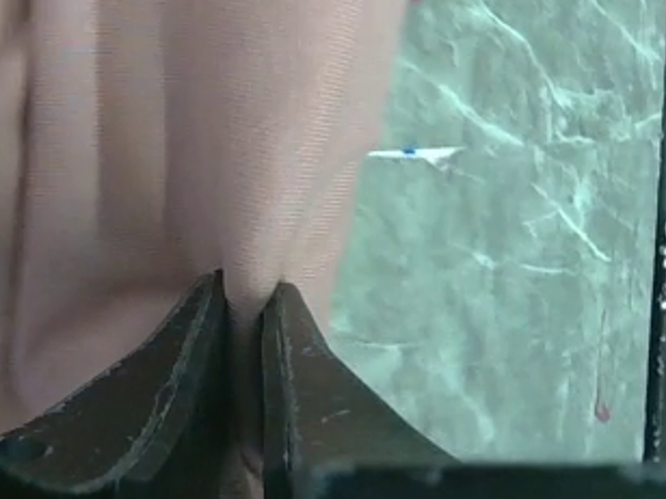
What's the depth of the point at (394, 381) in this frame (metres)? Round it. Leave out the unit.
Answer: 0.23
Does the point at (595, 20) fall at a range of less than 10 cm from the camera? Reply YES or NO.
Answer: NO
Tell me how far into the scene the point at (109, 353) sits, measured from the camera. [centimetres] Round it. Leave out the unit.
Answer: 16
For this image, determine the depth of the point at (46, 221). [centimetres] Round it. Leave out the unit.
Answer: 15
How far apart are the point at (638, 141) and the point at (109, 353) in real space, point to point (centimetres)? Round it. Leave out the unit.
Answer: 21
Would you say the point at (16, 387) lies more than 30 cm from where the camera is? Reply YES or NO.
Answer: NO
